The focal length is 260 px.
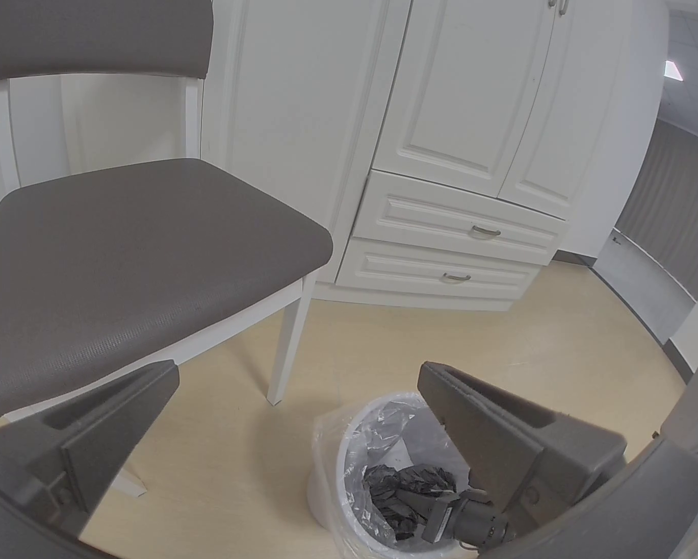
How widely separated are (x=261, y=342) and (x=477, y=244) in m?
0.686

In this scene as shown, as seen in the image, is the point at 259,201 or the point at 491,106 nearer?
the point at 259,201

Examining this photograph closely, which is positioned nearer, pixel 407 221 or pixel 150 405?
pixel 150 405

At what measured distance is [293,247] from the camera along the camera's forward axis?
0.886 ft

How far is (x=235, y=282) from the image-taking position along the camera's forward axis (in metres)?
0.207

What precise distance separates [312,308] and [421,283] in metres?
0.357

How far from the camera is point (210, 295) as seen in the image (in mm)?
189

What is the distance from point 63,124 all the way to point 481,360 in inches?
54.73

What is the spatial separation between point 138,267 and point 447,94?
2.176 feet

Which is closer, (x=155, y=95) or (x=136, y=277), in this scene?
(x=136, y=277)

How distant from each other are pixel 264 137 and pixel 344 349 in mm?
581

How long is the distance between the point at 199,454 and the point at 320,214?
60.0cm

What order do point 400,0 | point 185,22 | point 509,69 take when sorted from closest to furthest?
1. point 185,22
2. point 400,0
3. point 509,69

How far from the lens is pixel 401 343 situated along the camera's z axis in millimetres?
818

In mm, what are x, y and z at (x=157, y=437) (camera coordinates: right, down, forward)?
(-357, 335, 404)

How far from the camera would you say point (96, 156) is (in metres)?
0.413

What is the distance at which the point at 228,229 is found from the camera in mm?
259

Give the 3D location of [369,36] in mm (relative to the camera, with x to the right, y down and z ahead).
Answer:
(65, -478, 400)

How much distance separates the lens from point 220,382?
54.8 cm

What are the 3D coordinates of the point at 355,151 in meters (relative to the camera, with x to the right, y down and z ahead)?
(0.021, -0.288, 0.558)

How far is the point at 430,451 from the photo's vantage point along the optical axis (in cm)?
38.3

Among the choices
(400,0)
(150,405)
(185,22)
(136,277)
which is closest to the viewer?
(150,405)

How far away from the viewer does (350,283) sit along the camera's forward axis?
819 mm
